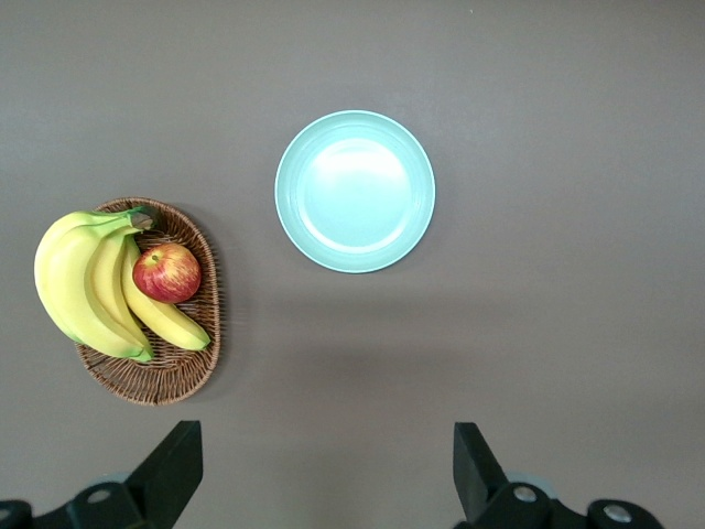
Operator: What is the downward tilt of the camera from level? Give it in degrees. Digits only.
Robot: 81
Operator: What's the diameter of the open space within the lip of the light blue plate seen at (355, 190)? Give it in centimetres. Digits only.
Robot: 18.4
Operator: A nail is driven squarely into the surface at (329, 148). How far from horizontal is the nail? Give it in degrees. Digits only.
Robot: 86
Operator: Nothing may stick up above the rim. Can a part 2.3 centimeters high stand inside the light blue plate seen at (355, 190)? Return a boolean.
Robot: False
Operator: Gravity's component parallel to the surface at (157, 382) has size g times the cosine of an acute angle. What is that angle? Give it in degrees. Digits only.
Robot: 63
